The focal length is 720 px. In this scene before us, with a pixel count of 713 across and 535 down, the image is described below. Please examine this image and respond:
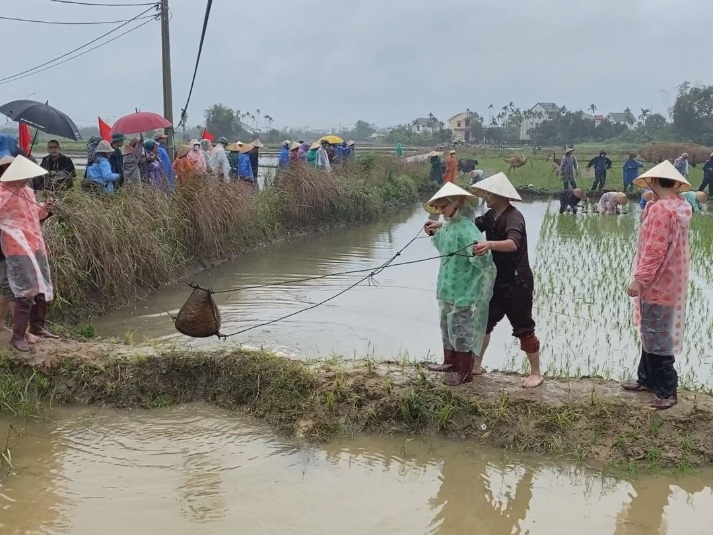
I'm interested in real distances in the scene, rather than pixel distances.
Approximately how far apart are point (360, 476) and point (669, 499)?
5.32 feet

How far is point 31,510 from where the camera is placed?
3.56 meters

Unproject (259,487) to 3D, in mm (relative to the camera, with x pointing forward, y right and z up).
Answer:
(3849, -526, -1187)

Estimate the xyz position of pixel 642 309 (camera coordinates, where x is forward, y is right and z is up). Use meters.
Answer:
(4.27, 1.66, -0.24)

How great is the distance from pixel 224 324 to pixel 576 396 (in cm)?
375

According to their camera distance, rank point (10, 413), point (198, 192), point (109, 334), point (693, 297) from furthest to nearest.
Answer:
point (198, 192) → point (693, 297) → point (109, 334) → point (10, 413)

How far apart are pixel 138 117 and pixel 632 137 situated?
57646mm

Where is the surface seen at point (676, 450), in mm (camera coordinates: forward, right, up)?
(4123, 1795, -1030)

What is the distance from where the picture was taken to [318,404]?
4.63 m

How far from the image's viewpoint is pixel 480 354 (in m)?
4.68

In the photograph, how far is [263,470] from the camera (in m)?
4.03

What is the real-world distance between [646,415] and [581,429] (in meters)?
0.38

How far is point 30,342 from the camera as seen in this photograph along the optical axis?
517cm

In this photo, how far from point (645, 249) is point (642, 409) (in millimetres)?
933

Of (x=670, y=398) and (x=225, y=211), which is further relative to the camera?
(x=225, y=211)

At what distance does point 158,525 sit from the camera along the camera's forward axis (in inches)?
136

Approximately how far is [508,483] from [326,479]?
100cm

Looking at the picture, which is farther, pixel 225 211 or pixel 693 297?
pixel 225 211

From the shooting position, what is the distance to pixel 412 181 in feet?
69.0

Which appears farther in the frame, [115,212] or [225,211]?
[225,211]

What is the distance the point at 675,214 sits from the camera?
13.4ft

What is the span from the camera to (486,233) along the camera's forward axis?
182 inches

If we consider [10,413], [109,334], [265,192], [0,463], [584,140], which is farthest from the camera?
[584,140]
